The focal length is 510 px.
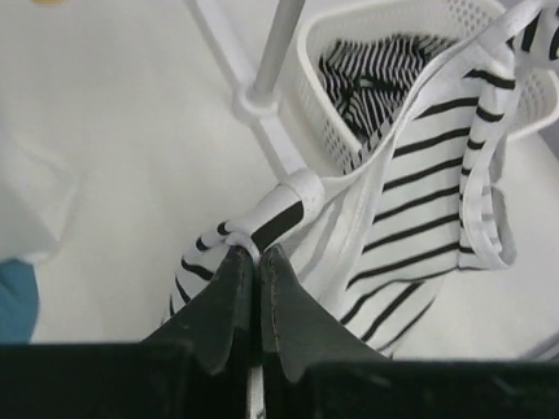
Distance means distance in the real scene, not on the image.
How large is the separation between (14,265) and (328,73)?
442 mm

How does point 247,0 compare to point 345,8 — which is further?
point 247,0

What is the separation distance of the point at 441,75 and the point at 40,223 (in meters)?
0.373

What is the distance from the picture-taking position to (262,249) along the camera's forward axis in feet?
0.455

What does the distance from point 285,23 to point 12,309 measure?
376 mm

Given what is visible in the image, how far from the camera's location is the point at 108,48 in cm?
61.3

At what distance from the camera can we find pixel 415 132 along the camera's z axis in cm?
24.1

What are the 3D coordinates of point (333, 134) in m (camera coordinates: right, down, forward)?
(0.062, -0.087, 0.587)

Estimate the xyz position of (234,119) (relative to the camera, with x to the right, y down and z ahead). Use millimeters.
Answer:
(-57, -111, 623)

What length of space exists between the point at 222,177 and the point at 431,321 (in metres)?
0.292

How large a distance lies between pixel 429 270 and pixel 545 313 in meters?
0.470

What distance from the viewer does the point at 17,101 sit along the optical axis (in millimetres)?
551

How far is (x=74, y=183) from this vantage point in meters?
0.525

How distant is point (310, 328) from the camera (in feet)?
0.283

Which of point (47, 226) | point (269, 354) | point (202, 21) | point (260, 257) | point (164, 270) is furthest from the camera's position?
point (202, 21)

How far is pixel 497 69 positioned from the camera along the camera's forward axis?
0.798 feet

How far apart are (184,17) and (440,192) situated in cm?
52.6

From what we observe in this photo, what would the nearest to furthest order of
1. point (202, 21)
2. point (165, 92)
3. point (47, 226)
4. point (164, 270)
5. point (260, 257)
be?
1. point (260, 257)
2. point (47, 226)
3. point (164, 270)
4. point (165, 92)
5. point (202, 21)

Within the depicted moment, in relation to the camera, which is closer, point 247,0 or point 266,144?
point 266,144

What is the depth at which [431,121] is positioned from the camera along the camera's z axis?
243 mm

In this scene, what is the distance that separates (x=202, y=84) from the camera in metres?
0.631

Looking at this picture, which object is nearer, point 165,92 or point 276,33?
point 276,33

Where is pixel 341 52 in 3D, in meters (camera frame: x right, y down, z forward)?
(0.082, -0.209, 0.671)
